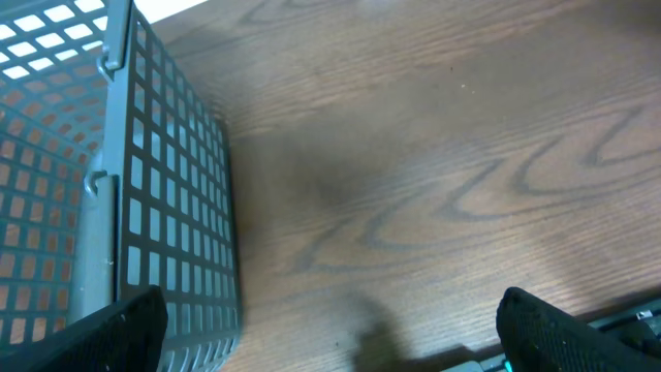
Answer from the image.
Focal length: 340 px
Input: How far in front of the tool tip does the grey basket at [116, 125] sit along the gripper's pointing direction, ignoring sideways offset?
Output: Still 15.4 centimeters.
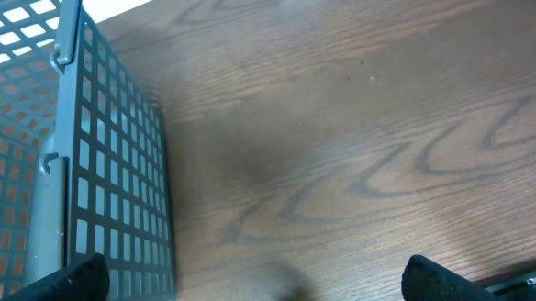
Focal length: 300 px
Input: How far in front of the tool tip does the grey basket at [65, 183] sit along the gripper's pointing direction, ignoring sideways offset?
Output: Still 10.6 centimeters.
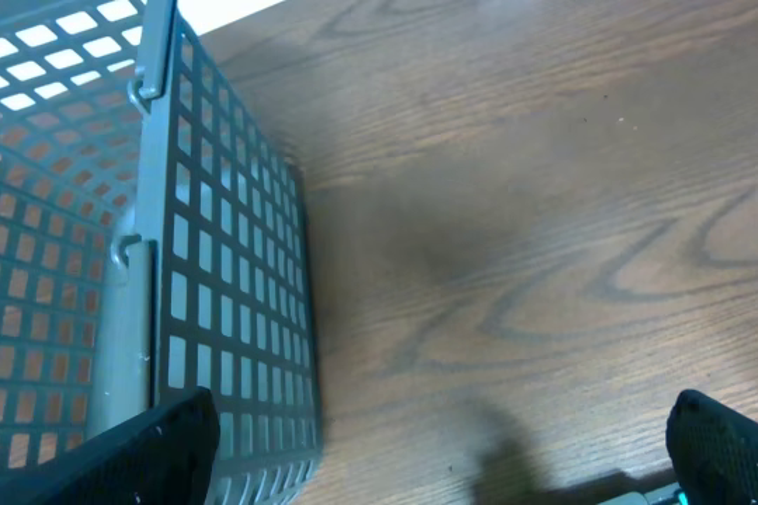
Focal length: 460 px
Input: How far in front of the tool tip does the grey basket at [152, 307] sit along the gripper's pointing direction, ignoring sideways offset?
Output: Still 9.6 centimeters.
